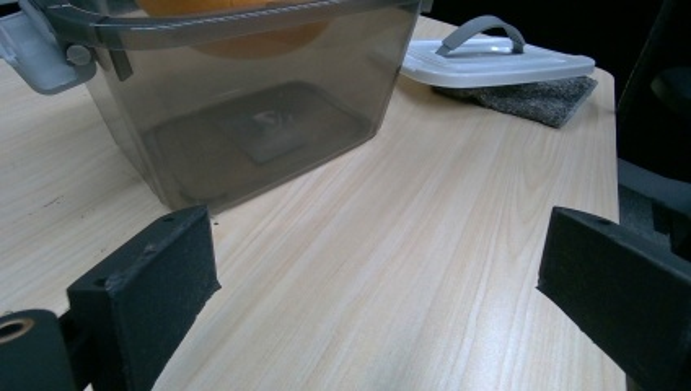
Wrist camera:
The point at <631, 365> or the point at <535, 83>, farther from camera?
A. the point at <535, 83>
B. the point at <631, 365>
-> A
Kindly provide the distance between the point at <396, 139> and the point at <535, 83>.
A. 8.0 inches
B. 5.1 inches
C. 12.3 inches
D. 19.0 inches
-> A
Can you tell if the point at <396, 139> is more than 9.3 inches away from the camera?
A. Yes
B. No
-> A
